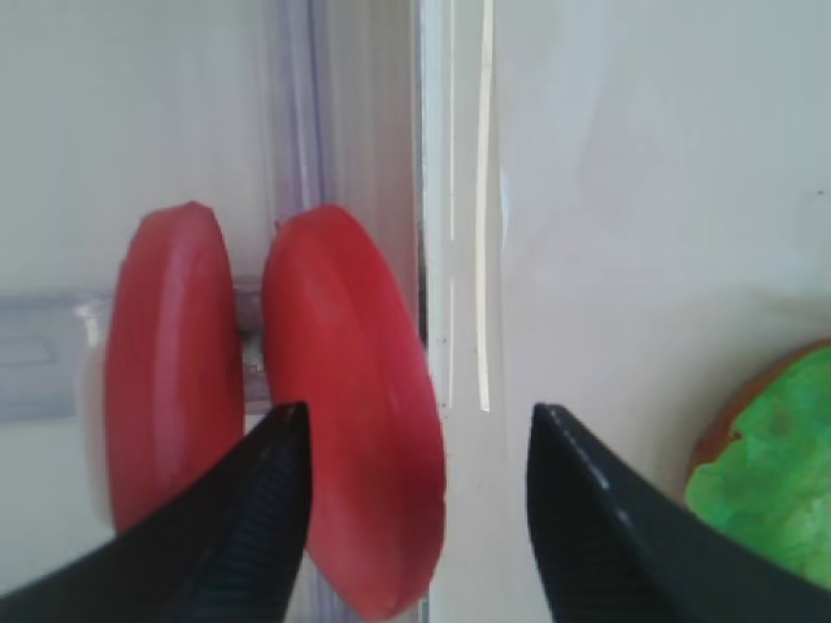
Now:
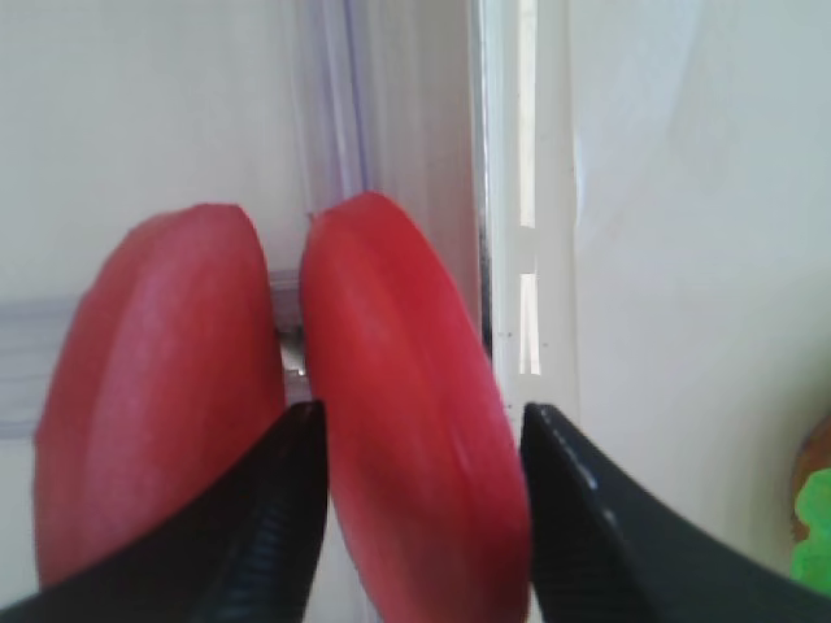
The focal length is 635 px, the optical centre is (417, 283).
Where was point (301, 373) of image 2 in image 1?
[259, 368]
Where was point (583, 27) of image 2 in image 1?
[510, 77]
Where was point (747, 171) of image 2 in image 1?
[643, 204]
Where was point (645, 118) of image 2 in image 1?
[560, 155]
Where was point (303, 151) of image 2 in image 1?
[267, 165]
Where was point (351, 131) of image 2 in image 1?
[311, 151]
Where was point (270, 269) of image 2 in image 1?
[233, 273]
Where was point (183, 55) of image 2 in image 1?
[167, 77]
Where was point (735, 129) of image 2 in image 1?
[634, 168]
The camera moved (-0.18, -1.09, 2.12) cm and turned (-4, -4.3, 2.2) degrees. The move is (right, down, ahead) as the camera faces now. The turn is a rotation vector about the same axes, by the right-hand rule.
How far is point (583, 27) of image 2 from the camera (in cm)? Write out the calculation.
Match in image 1: (510, 77)
Lens distortion: small
Corrected for the turn = (510, 77) rotated by (4, 4.3, -2.2) degrees = (553, 19)
Shift in x = 553 - 583 = -30 px
Pixels from centre = 553 - 417 = 136 px
Depth = (focal length * move right - pixels from centre * move ahead) / shift = (635 * (-0.18) - 136 * 2.12) / (-30) = (-114.3 - 288.32) / (-30) = -402.62 / (-30) = 13.4 cm
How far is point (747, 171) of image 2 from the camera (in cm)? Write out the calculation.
Match in image 1: (643, 204)
Lens distortion: small
Corrected for the turn = (643, 204) rotated by (4, 4.3, -2.2) degrees = (697, 145)
Shift in x = 697 - 747 = -50 px
Pixels from centre = 697 - 417 = 280 px
Depth = (focal length * move right - pixels from centre * move ahead) / shift = (635 * (-0.18) - 280 * 2.12) / (-50) = (-114.3 - 593.6) / (-50) = -707.9 / (-50) = 14.2 cm
